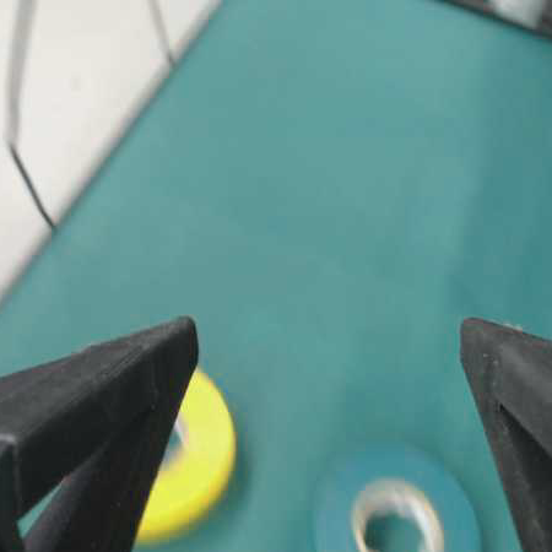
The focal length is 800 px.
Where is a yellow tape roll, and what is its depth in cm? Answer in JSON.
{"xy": [191, 479], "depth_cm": 32.9}
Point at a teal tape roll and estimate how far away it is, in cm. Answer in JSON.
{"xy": [393, 479], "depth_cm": 34.2}
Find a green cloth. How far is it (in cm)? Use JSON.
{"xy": [352, 177], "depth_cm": 44.6}
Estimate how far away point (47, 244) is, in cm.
39.5
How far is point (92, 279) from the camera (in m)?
0.39
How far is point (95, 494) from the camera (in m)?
0.12
